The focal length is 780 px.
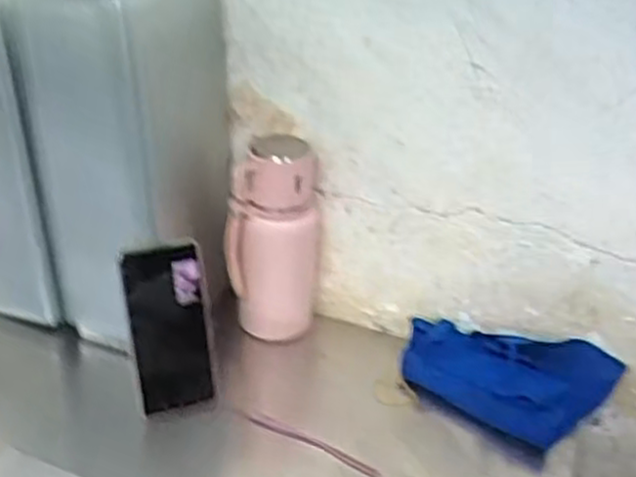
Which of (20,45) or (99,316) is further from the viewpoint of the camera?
(99,316)

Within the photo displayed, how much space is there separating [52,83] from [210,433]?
13.71 inches

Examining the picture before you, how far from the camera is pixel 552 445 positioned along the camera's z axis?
28.81 inches

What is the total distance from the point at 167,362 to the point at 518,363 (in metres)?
0.516

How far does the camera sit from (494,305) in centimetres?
78.1

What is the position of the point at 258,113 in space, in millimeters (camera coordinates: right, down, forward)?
(-59, -123, 765)

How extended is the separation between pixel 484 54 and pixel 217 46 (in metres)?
0.255

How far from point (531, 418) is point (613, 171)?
0.234 m

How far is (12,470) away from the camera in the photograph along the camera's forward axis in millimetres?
461

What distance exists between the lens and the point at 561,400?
29.15 inches

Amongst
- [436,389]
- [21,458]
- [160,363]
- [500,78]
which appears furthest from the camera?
[160,363]

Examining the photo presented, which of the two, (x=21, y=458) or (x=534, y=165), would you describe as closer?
(x=21, y=458)

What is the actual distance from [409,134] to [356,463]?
0.994ft

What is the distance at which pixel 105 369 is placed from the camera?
31.08 inches

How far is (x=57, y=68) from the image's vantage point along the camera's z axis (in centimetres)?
68.3

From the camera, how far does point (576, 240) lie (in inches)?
28.22

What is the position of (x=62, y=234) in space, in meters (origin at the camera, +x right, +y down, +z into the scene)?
(-0.261, -0.004, 0.786)

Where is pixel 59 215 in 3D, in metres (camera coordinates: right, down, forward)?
(-0.262, -0.023, 0.780)

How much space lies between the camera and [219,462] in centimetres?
68.7

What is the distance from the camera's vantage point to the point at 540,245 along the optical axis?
2.401ft

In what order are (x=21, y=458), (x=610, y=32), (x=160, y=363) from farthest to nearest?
(x=160, y=363) > (x=610, y=32) > (x=21, y=458)

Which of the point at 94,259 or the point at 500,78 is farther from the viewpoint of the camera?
the point at 94,259

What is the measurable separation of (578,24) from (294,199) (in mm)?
293
